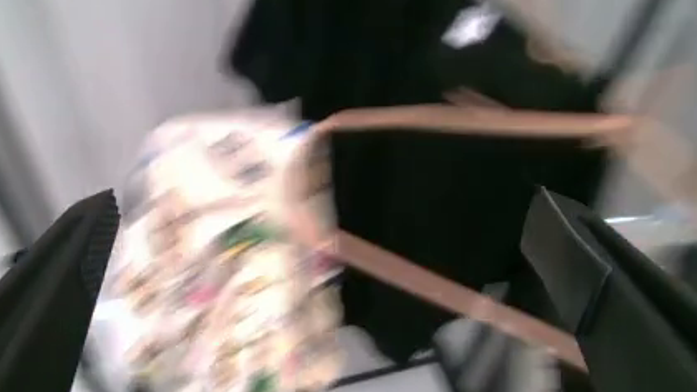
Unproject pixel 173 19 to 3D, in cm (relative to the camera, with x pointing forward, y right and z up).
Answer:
(76.5, -25.6, 25.7)

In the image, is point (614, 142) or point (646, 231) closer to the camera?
point (614, 142)

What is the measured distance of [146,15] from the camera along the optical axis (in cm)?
75.3

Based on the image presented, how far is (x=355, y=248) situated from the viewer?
0.770m

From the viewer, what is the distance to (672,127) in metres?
1.362

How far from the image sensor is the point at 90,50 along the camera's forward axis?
0.767 m

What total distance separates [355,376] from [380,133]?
31.22 inches

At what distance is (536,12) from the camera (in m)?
0.988

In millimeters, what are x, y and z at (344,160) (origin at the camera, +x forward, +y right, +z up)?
(688, -9, 45)

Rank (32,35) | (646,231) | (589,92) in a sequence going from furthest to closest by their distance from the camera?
(646,231) > (32,35) > (589,92)

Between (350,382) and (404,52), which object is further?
(350,382)

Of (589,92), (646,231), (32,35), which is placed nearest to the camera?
(589,92)

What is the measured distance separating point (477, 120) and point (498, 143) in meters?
0.030

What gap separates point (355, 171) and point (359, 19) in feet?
0.650

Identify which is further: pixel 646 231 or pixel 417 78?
pixel 646 231

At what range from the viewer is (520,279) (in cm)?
62.4

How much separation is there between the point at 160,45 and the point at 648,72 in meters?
0.957

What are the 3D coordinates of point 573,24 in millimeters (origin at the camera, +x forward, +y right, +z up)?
(1022, 391, 303)

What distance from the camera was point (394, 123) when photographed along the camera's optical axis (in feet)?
1.972

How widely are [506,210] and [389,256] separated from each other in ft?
0.654

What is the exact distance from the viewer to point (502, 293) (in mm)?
654

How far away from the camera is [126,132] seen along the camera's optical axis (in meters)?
0.884

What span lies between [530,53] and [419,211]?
0.721 ft
